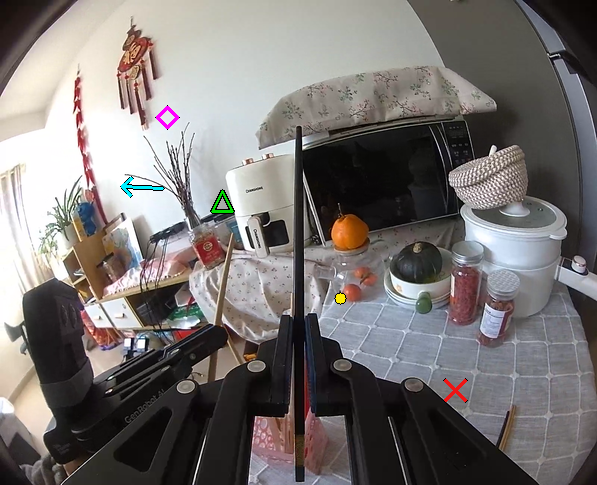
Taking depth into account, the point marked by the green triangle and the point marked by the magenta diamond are fifty-three centimetres apart.
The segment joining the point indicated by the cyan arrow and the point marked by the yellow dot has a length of one hundred thirty-one centimetres.
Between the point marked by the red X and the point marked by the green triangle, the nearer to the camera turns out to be the point marked by the red X.
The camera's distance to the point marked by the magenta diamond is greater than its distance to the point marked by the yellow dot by twenty-four centimetres.
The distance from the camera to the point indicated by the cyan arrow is ninety-seven centimetres.
